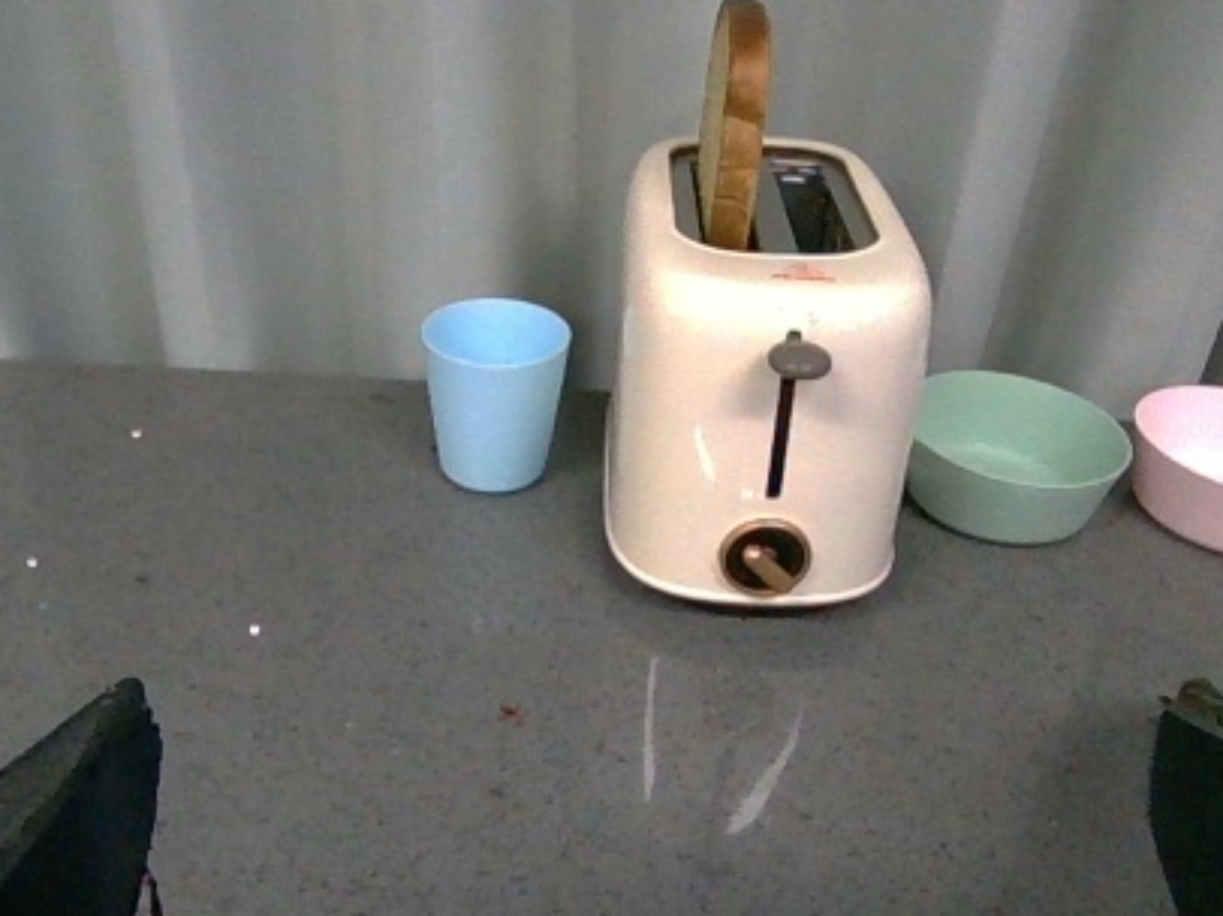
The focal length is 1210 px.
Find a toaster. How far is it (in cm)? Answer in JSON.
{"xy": [766, 393], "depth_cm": 49.0}
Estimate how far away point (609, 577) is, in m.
0.586
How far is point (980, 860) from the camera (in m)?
0.442
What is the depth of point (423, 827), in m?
0.449
